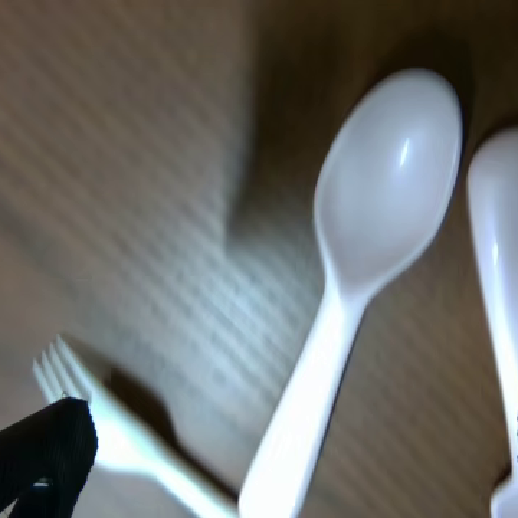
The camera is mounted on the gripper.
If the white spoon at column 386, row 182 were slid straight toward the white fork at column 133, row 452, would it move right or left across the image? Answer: left
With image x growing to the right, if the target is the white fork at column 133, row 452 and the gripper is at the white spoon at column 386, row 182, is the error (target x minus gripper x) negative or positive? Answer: negative
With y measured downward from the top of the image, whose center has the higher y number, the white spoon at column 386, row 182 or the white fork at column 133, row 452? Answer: the white fork
